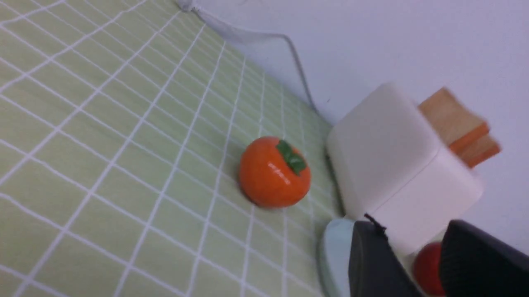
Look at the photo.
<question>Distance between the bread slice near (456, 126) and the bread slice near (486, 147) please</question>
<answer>About 0.049 m.</answer>
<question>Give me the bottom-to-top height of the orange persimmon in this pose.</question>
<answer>About 0.060 m.</answer>
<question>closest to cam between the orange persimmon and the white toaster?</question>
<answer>The orange persimmon.</answer>
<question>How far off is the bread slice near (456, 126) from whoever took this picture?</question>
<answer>About 0.510 m.</answer>
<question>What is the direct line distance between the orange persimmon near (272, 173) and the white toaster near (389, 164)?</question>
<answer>About 0.206 m.</answer>
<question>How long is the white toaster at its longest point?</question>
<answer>About 0.238 m.</answer>
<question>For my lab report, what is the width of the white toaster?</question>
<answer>About 0.159 m.</answer>
